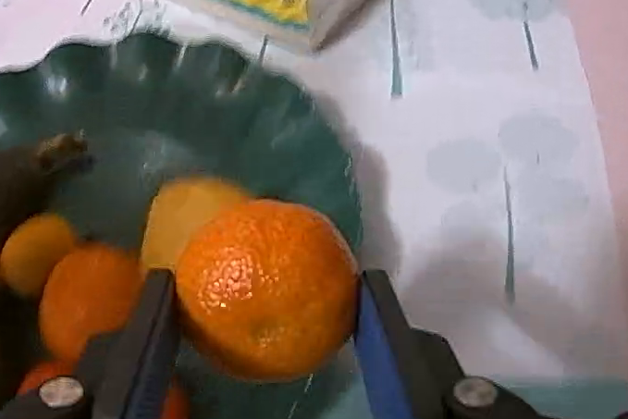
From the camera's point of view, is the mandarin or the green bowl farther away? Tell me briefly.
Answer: It would be the green bowl.
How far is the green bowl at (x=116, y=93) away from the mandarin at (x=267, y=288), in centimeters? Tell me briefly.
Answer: Approximately 21.2 cm.
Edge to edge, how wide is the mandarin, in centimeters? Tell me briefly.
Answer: 3.7 cm
